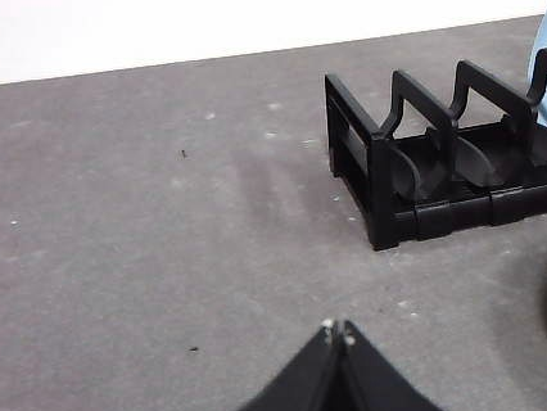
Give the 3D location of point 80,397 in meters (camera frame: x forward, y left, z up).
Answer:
(0.288, 0.091, -0.092)

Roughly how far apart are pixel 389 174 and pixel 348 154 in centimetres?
8.1

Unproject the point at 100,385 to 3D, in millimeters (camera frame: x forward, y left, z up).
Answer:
(293, 83, -88)

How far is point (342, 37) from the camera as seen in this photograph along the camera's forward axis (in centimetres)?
78.8

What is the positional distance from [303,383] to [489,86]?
346 millimetres

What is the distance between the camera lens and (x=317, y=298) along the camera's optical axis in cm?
33.0

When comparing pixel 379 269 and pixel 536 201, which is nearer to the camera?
pixel 379 269

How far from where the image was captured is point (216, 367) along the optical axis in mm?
294

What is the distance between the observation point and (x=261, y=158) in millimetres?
498

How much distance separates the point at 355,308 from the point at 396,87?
0.609ft

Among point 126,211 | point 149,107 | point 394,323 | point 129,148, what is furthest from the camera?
point 149,107

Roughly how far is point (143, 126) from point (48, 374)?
322 mm

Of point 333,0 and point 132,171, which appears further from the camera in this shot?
point 333,0

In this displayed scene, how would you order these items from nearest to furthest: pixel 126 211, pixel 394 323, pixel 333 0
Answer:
1. pixel 394 323
2. pixel 126 211
3. pixel 333 0

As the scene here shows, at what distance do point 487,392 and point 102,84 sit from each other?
0.58 meters

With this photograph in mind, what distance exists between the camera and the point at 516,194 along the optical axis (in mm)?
365

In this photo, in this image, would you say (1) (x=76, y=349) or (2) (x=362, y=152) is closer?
(1) (x=76, y=349)

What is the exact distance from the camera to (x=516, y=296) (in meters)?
0.31

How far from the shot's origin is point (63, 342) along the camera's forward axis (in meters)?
0.32

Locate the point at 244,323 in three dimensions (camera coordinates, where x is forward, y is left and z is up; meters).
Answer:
(0.320, 0.016, -0.064)

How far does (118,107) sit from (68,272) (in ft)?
0.97

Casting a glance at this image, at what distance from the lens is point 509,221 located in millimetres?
372

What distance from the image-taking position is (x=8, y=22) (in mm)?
718
